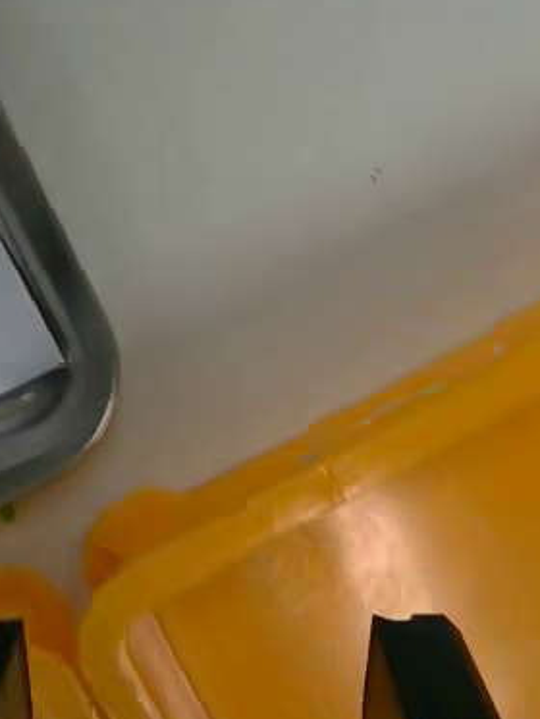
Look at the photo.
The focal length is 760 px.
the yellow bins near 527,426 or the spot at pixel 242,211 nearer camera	the spot at pixel 242,211
